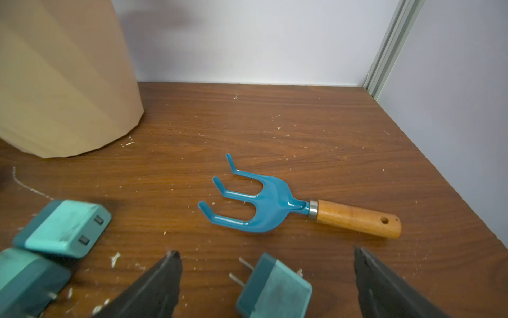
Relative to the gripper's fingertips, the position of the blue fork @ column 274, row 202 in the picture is higher.
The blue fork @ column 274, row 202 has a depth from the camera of 0.20 metres.
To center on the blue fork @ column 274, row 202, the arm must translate right.
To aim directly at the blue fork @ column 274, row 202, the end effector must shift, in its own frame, down.
